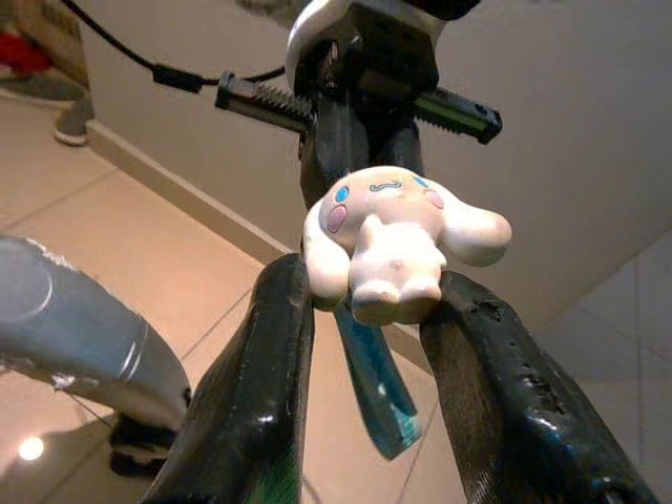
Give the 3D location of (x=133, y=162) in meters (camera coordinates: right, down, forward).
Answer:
(-0.548, -0.233, 1.148)

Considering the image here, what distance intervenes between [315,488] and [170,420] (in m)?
0.46

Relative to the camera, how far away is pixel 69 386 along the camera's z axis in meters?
0.36

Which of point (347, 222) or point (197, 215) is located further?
point (197, 215)

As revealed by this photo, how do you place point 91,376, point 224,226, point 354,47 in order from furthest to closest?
point 224,226 > point 91,376 > point 354,47

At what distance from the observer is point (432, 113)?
0.17m

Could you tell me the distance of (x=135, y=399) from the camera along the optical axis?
0.42 meters

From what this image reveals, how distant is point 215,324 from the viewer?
3.135 ft

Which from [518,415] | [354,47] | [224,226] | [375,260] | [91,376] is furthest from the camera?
[224,226]

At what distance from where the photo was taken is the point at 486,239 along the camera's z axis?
0.310ft

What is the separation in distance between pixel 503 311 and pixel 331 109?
0.325ft

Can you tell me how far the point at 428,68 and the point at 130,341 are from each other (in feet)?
1.15

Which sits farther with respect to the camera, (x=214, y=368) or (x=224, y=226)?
(x=224, y=226)

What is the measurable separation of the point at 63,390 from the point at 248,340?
1.247ft

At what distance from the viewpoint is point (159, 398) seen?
0.44 meters

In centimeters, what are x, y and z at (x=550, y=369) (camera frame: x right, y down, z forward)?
(3.4, 1.9, 6.6)

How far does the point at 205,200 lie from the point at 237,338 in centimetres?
109.0

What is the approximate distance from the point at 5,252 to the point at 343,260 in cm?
32.5

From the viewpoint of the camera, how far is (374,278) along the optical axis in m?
0.09

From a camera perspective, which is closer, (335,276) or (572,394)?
(572,394)

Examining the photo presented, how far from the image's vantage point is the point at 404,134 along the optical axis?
16.3 cm

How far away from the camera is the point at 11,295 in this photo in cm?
30.4

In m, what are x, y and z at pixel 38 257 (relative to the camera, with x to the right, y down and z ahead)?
(-0.232, 0.008, 0.329)
